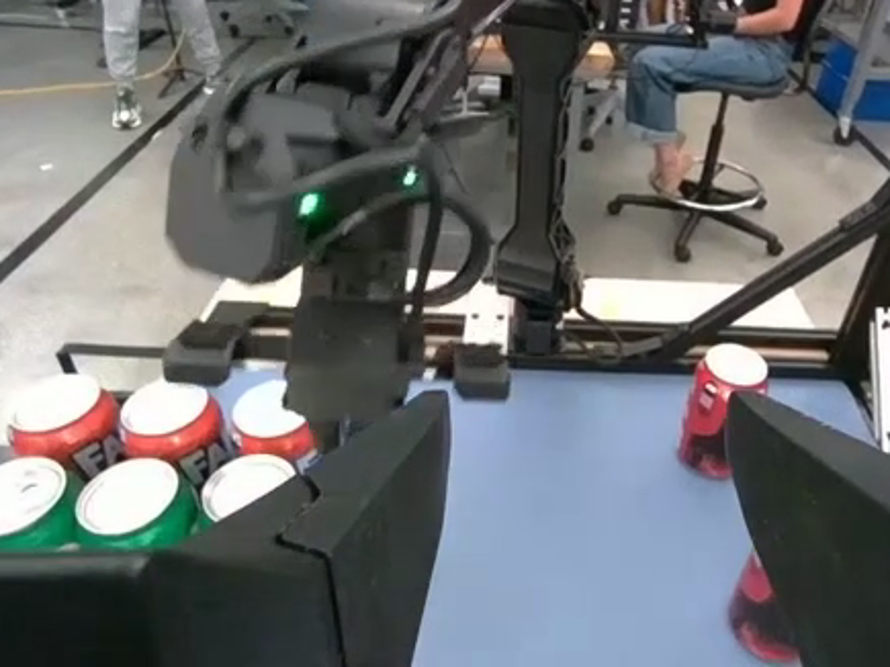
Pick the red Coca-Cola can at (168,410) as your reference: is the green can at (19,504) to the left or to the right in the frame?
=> Left
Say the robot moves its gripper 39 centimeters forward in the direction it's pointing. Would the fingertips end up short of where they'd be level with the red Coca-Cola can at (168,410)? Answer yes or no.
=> No
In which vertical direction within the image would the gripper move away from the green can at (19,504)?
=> Up
